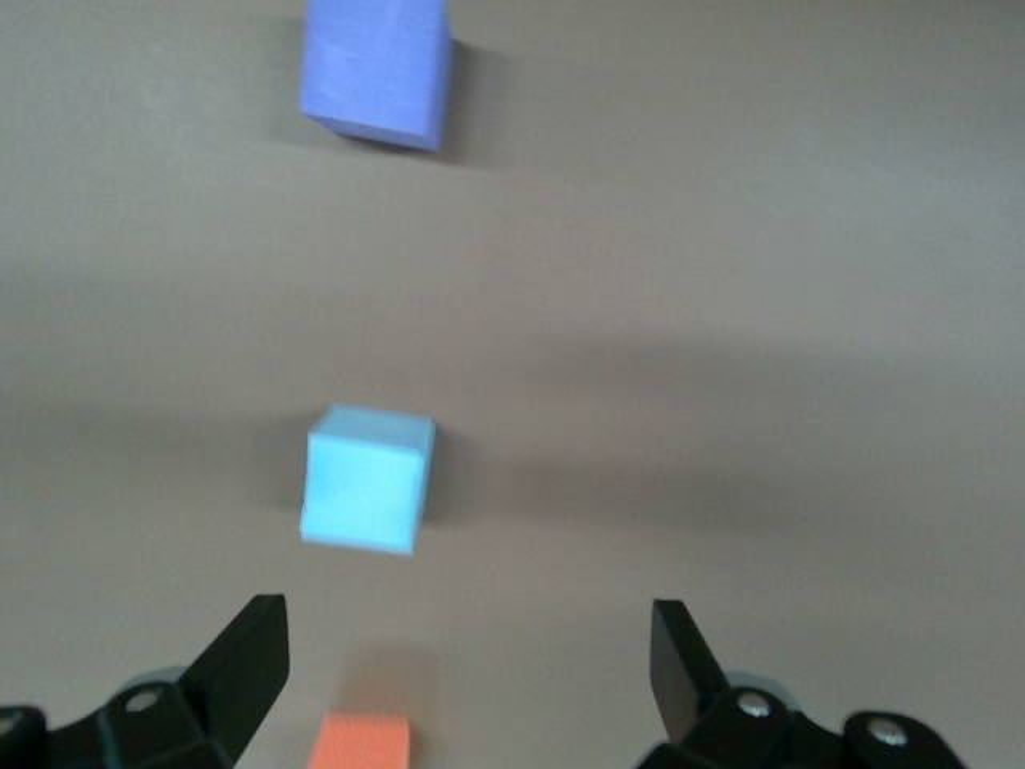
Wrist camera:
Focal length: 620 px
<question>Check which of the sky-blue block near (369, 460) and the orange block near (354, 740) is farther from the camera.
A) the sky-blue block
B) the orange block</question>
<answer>B</answer>
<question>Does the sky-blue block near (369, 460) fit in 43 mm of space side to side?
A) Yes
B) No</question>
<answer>B</answer>
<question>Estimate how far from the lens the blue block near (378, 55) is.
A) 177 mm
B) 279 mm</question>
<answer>B</answer>
